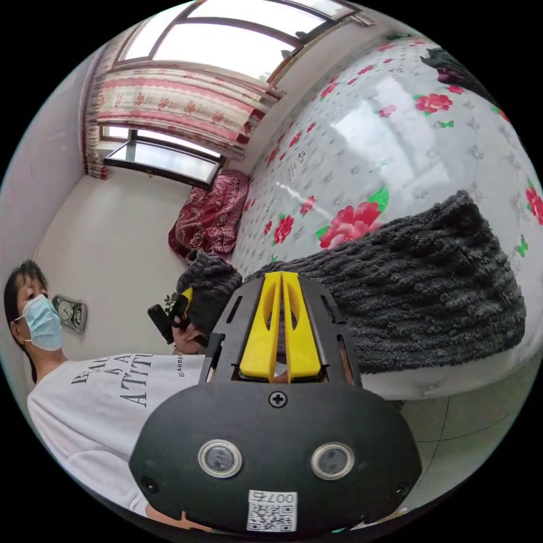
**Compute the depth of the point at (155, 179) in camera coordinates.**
about 58 inches

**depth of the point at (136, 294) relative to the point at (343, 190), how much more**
about 31 inches

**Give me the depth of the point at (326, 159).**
about 19 inches

